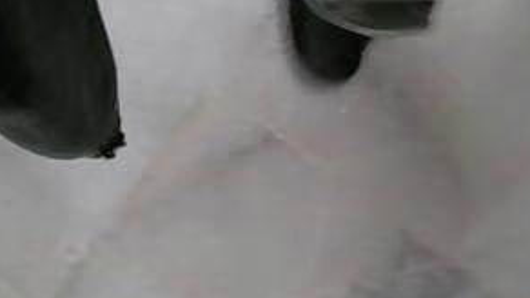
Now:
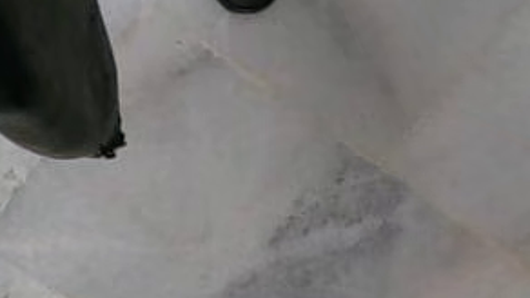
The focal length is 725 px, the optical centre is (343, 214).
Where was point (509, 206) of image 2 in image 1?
out of view
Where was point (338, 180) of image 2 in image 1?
[398, 267]
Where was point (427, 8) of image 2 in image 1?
[497, 92]
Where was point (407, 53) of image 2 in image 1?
[475, 138]
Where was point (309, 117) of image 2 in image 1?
[370, 201]
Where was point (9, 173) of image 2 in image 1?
[71, 249]
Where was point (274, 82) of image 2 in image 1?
[337, 165]
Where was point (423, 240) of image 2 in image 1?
out of view
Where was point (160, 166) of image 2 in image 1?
[218, 246]
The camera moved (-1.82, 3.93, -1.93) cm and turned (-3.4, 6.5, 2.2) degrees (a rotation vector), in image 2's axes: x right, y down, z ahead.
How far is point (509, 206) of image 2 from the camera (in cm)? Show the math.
In image 1: out of view, so can't triangulate
Estimated depth ≈ 69.3 cm
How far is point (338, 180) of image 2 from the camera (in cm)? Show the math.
In image 1: (398, 267)
Lens distortion: small
With the camera's turn undone = (398, 267) rotated by (3.4, -6.5, -2.2) degrees = (317, 223)
Disparity in y = 223 − 180 = 43 px
Pixels from centre = 223 − 214 = 9 px
Depth = (focal length × move down − pixels from centre × move ahead) ÷ disparity = (725 × 3.93 − 9 × (-1.93)) ÷ 43 = (2849.25 − (-17.37)) ÷ 43 = 2866.62 ÷ 43 = 66.7 cm
